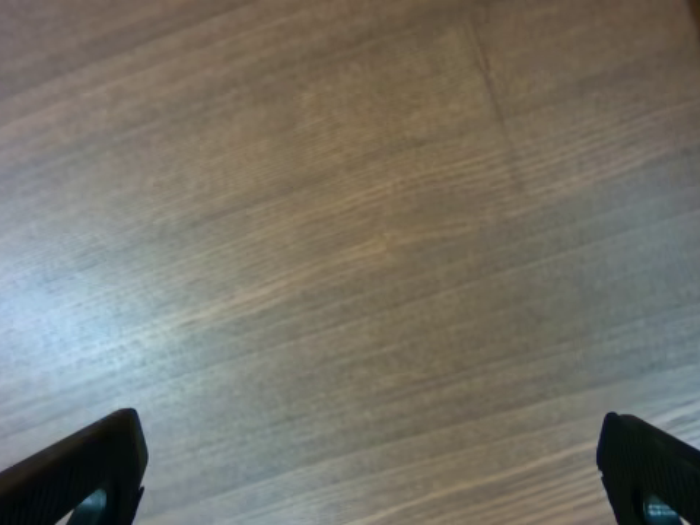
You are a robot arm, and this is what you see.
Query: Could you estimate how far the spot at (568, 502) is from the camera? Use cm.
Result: 22.6cm
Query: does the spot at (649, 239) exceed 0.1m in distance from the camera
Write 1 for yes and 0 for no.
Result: 1
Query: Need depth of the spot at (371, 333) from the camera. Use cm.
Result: 23.9cm
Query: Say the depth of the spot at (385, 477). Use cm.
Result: 23.6cm
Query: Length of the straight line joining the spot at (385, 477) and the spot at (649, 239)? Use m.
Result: 0.178m
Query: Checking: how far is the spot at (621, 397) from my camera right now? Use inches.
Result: 8.8in
